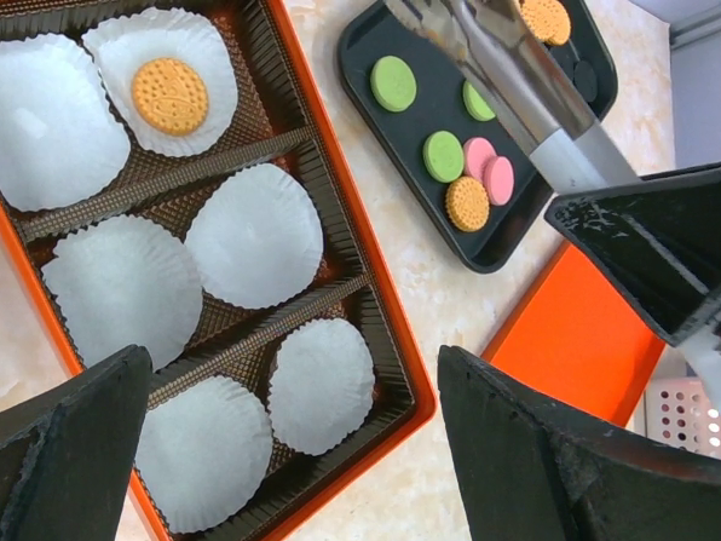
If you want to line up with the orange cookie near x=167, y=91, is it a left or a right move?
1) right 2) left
2) left
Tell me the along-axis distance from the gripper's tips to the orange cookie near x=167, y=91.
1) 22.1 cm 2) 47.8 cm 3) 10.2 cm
1) 22.1 cm
